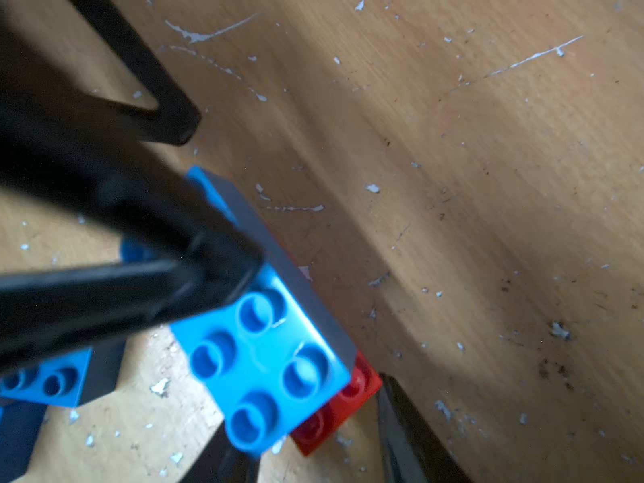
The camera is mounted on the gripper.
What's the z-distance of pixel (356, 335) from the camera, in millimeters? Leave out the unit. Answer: 122
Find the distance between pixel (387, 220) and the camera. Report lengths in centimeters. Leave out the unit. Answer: 13.2
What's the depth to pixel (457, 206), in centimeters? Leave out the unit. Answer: 13.4
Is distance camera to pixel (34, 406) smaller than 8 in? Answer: yes
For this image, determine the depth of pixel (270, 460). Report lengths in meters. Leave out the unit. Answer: 0.112
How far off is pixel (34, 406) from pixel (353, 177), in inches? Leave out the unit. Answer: 6.7
